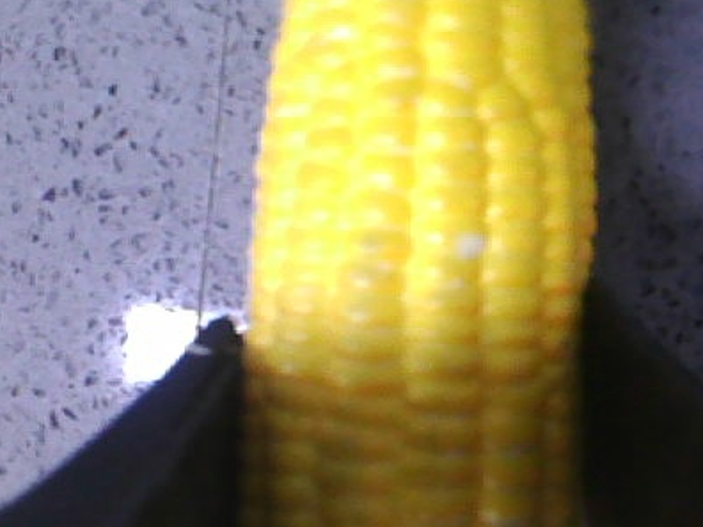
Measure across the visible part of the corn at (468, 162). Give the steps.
Physical span ≈ 4.3 cm
Edges: (262, 154), (594, 168)
Span in pixels = √((594 − 262)² + (168 − 154)²) = 332 px
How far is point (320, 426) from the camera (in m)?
0.098
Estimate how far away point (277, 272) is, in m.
0.105
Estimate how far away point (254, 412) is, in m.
0.103
